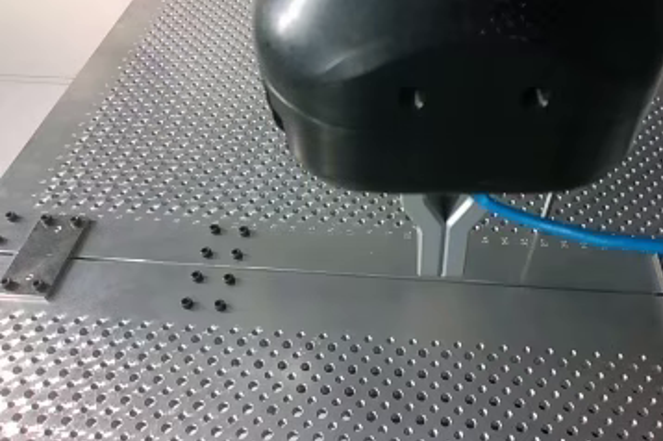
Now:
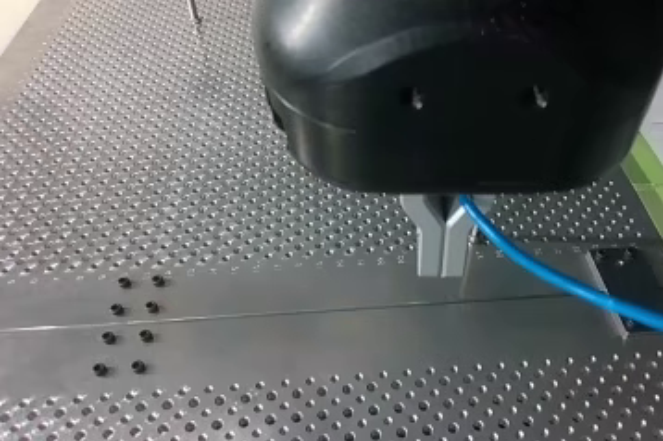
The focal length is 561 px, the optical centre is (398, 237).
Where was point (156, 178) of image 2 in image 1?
[251, 137]
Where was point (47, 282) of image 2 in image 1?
[148, 221]
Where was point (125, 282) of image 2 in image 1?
[215, 229]
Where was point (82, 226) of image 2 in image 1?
[182, 175]
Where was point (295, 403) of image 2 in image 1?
[352, 356]
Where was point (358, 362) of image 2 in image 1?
[414, 328]
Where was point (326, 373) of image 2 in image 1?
[384, 334]
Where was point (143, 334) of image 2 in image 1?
[227, 277]
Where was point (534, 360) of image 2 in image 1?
[583, 350]
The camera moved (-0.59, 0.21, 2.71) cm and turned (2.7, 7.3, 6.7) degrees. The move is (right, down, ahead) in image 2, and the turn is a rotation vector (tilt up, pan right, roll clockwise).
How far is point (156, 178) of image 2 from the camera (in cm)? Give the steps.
In image 1: (251, 137)
Lens distortion: small
Corrected for the turn = (251, 137) rotated by (-2.7, -7.3, -6.7) degrees = (163, 183)
Shift in x = 163 - 156 = 7 px, too small to triangulate
Depth by eye: about 62.0 cm
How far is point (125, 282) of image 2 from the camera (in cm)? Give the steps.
In image 1: (215, 229)
Lens distortion: small
Corrected for the turn = (215, 229) rotated by (-2.7, -7.3, -6.7) degrees = (134, 283)
Shift in x = 134 - 125 = 9 px, too small to triangulate
Depth by eye: about 51.6 cm
